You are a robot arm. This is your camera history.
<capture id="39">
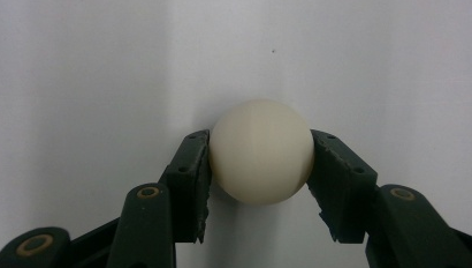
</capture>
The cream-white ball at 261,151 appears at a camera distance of 0.075 m.
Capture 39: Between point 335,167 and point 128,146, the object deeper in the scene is point 128,146.
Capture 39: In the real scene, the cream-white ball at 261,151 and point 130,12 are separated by 0.087 m, point to point.
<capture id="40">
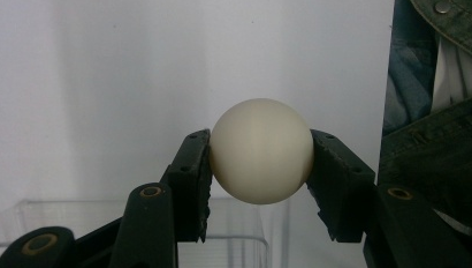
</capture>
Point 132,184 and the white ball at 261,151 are 0.228 m apart.
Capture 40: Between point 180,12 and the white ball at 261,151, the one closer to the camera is the white ball at 261,151.
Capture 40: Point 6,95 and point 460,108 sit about 0.489 m from each other.
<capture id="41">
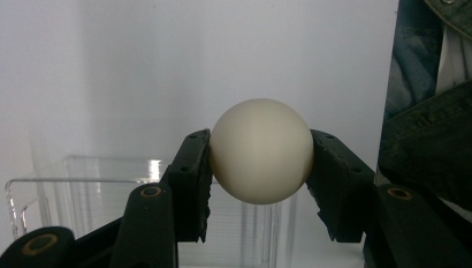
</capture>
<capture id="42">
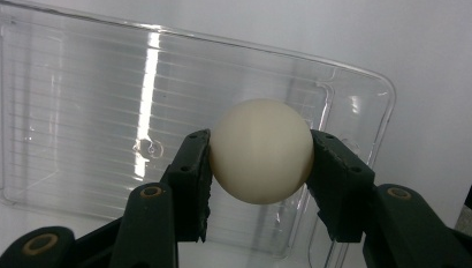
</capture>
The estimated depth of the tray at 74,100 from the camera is 0.197 m.
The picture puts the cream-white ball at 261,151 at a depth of 0.076 m.
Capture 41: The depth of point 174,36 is 0.277 m.
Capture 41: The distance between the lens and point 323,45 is 0.273 m.
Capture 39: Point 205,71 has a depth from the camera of 0.115 m.
